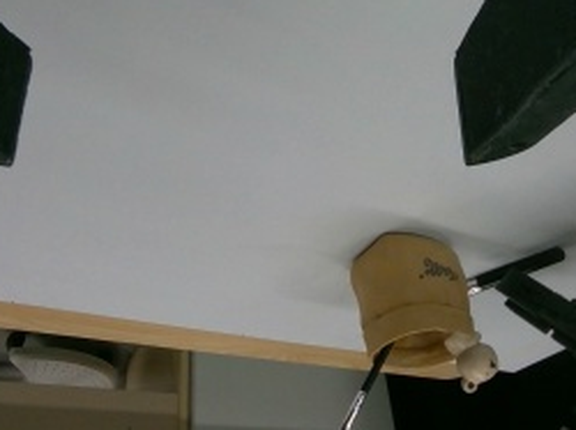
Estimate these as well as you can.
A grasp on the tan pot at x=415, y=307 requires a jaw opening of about 8 cm.
